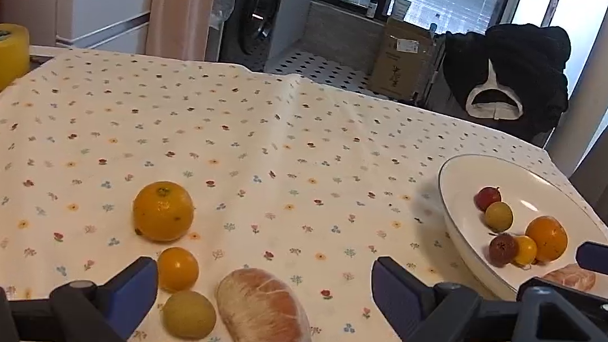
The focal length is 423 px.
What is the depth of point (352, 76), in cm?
267.9
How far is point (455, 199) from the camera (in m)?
0.346
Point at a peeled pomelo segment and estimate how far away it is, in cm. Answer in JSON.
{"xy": [265, 320], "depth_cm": 21.5}
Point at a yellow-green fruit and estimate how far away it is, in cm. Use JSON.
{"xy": [190, 314], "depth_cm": 20.3}
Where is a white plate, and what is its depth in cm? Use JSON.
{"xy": [455, 194], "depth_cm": 35.2}
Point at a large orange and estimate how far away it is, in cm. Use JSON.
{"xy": [163, 211], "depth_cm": 25.1}
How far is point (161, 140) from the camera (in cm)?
35.9
